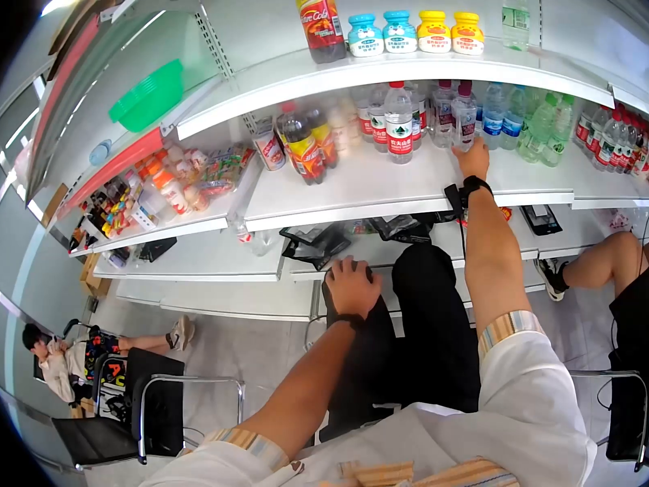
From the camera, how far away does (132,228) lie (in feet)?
2.85

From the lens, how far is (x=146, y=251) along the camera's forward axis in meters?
1.23

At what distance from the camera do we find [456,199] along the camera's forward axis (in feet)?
1.53

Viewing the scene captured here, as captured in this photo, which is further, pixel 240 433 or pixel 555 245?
pixel 555 245

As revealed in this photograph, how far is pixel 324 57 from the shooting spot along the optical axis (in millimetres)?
335

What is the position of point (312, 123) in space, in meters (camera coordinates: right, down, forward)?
(-0.033, -0.280, 0.537)

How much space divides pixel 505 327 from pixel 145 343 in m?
1.83

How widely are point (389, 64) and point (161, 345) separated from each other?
1788mm

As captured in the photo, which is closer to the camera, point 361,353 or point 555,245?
point 361,353

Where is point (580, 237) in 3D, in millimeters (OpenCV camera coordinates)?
(1056, -21, 620)

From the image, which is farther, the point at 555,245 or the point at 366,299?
the point at 555,245

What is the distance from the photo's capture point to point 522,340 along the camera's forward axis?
18.5 cm

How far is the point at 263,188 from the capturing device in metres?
0.70

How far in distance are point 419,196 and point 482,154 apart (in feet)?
0.63

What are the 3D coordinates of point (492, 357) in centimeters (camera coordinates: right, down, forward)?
(17.5, 12.4, 20.1)

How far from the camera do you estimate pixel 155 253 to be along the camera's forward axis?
3.970ft

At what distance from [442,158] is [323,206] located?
0.34 m

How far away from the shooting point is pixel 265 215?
2.068 ft

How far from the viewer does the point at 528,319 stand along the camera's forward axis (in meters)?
0.20

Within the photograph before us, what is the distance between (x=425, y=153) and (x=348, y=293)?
431 millimetres

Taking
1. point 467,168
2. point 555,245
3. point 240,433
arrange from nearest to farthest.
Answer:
point 240,433 < point 467,168 < point 555,245

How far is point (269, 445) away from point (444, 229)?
2.696ft

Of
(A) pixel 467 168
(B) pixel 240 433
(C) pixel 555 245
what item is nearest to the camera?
(B) pixel 240 433
